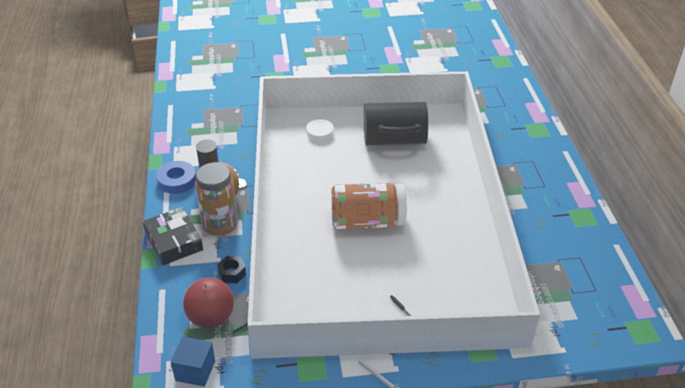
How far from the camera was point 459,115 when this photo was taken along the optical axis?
1.542m

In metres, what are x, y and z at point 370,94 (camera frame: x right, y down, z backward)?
(0.055, -0.195, -1.544)

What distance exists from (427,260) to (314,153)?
0.328 meters

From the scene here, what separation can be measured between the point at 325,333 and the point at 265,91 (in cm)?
60.3

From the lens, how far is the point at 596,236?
130.0cm

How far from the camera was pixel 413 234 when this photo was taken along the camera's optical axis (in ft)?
4.260

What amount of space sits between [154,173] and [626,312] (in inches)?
32.52

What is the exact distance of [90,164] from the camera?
2.399 m

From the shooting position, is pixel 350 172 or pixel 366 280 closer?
pixel 366 280

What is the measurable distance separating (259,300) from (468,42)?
847mm

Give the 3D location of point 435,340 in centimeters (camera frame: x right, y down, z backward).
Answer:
(13.1, 20.6, -111.0)

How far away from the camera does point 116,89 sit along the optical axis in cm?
269.5

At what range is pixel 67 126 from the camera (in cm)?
254.0

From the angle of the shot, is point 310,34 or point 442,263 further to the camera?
point 310,34

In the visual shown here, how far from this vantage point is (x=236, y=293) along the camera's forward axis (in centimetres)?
120.6

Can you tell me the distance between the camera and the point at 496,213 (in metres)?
1.298

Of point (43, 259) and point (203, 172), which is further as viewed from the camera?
point (43, 259)
